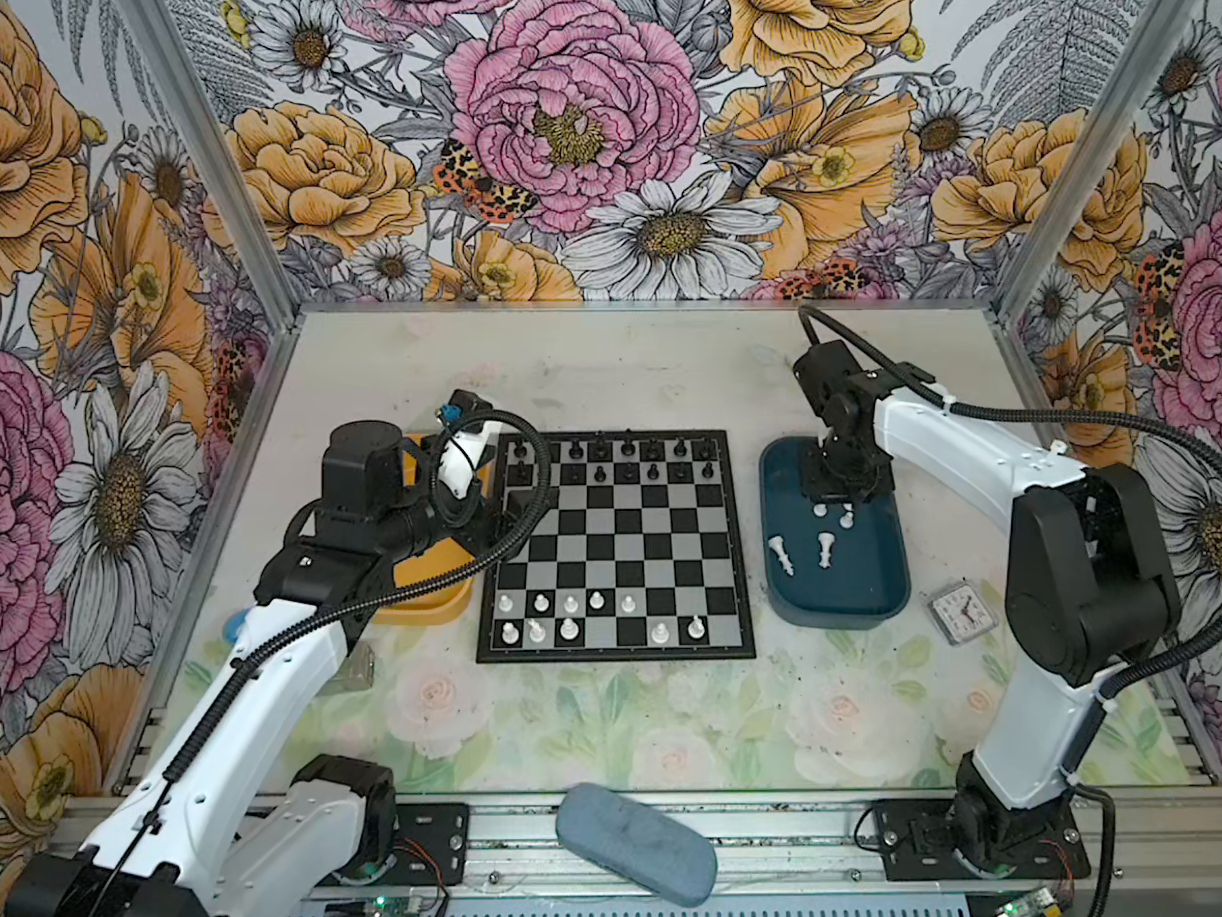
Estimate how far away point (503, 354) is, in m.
1.177
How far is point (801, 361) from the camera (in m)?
0.817
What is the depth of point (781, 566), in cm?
94.1
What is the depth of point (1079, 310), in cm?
110.5
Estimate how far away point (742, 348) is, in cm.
119.5
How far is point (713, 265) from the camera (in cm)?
122.1
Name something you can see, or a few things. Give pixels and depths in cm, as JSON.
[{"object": "black white chessboard", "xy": [636, 557], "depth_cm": 93.6}]
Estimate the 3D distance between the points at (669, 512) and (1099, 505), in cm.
52.3
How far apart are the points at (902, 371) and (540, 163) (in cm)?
60.0
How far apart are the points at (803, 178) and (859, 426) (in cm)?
51.2
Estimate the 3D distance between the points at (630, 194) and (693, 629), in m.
0.611
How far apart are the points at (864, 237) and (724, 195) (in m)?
0.241
